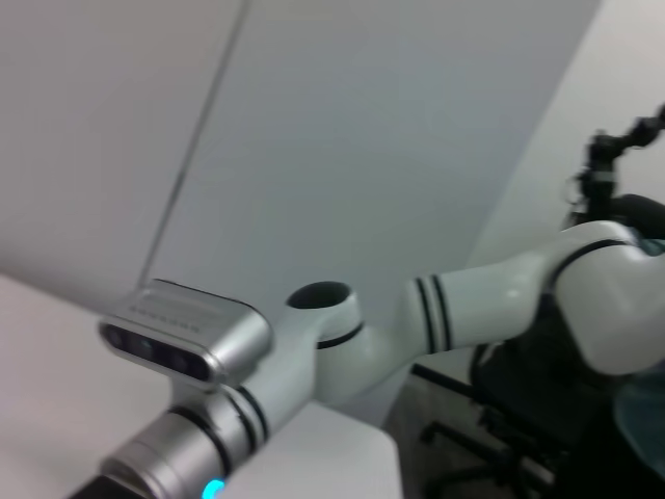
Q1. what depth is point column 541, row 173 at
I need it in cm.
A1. 234.6 centimetres

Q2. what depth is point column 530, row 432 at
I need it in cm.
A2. 186.3 centimetres

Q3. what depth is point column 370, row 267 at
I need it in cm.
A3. 83.0 centimetres

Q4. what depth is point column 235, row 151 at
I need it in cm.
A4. 79.3 centimetres

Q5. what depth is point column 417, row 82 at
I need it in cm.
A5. 77.0 centimetres

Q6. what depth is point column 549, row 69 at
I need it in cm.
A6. 76.8 centimetres

